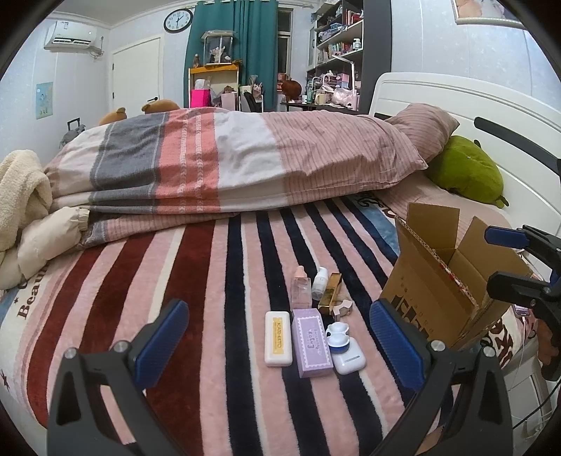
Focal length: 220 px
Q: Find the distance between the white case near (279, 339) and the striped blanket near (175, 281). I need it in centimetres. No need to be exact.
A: Estimated: 21 centimetres.
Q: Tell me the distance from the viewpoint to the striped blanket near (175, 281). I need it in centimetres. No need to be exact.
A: 34 centimetres.
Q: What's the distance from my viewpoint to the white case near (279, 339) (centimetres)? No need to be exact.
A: The depth is 26 centimetres.
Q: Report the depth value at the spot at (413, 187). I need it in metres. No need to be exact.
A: That's 0.57 metres.
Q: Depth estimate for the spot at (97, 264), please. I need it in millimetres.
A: Somewhere near 336 millimetres.
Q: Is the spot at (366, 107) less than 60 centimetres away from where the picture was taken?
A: no
